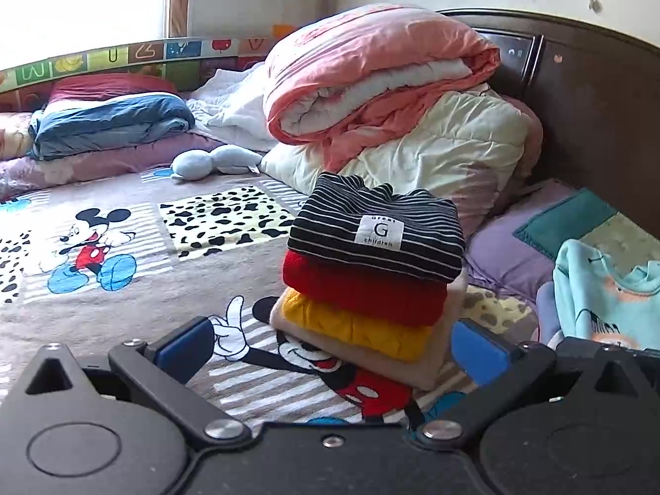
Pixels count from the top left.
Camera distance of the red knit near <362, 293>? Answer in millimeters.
About 400 mm.
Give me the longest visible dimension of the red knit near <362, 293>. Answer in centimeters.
About 18.6 cm.
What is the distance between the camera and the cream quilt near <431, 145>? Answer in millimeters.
About 750 mm.
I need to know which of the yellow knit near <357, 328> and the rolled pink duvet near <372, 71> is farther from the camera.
The rolled pink duvet.
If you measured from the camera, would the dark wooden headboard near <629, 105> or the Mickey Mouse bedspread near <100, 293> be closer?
The Mickey Mouse bedspread.
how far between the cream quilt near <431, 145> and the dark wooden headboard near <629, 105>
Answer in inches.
About 20.5 in.
